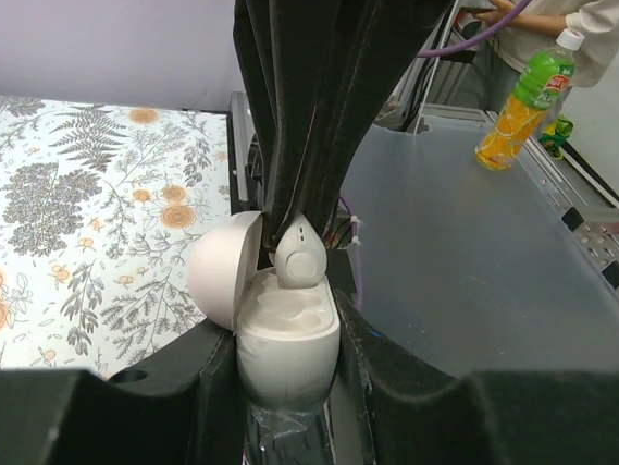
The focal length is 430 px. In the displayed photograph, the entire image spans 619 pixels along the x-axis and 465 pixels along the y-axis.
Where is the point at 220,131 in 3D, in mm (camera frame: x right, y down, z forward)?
(-135, -153, 645)

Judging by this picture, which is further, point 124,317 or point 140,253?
point 140,253

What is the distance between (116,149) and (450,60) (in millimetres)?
781

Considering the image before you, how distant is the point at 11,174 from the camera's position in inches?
19.63

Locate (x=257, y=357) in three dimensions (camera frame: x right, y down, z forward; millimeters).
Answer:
(-11, 27, 90)

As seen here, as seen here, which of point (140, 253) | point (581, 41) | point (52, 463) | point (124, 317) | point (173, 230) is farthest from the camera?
point (581, 41)

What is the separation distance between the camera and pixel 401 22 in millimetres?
96

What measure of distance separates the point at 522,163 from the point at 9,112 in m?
0.819

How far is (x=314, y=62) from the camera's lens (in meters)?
0.099

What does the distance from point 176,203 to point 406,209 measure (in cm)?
31.5

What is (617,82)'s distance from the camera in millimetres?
2156

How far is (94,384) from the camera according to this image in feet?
0.125

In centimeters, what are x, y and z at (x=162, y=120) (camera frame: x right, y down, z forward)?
(-22.0, -16.8, 63.5)

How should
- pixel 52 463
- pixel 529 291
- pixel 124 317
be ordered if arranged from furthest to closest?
pixel 529 291 → pixel 124 317 → pixel 52 463

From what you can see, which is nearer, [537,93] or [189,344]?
[189,344]

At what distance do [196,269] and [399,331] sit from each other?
40.3cm

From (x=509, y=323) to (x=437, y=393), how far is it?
53.1 cm

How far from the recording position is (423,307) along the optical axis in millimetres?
497

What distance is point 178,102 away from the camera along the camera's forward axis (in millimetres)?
703

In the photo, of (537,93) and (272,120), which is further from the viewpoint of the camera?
(537,93)

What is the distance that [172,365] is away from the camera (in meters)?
0.079

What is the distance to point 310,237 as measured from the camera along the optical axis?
0.126 metres

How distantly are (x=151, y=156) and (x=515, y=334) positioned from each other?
51.1 centimetres
